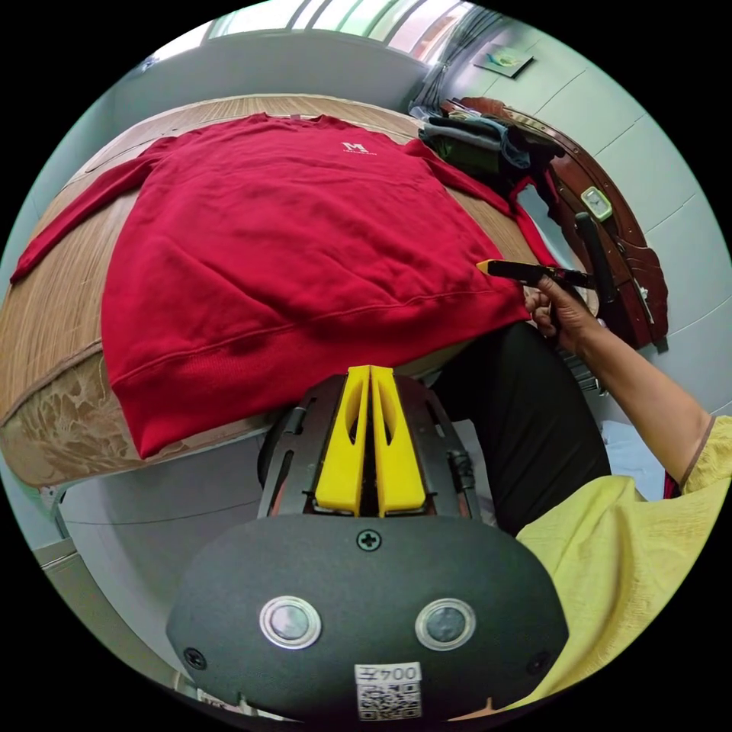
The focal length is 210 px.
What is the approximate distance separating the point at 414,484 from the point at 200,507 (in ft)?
2.37

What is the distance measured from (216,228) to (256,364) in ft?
0.50

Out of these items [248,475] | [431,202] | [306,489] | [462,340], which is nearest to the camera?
[306,489]

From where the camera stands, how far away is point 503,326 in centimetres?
28.6

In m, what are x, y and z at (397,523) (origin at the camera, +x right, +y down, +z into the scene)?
(0.008, 0.041, 0.050)

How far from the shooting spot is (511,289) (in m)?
0.29

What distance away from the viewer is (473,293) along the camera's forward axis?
10.07 inches

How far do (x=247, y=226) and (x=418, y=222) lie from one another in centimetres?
23.1

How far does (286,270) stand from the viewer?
0.541ft

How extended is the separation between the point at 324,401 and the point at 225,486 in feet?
2.09

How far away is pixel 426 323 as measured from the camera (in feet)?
0.72

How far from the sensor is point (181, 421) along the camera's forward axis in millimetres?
117

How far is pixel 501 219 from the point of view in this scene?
18.86 inches

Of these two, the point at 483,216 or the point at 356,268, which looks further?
the point at 483,216

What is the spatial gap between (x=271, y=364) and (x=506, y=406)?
0.30 meters

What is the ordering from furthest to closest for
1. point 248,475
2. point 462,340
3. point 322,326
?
1. point 248,475
2. point 462,340
3. point 322,326

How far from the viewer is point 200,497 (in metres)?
0.45

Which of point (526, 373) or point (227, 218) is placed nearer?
point (227, 218)

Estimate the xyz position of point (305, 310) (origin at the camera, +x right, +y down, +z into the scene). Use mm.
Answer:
(-51, -49, 164)

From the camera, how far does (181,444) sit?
179 mm

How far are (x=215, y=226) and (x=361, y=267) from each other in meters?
0.16

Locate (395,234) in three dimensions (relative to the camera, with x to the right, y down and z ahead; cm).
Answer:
(3.1, -16.7, 22.9)

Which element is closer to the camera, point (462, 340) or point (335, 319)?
point (335, 319)
